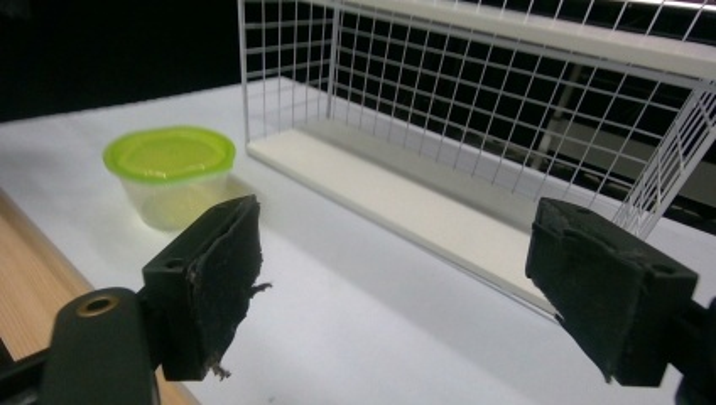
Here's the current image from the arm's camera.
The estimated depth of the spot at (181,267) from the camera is 0.065m.
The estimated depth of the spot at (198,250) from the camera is 0.070m.
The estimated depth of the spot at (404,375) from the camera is 0.237m.
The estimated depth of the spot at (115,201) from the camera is 0.351m.
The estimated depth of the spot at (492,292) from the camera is 0.310m.
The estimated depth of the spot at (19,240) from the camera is 0.322m.
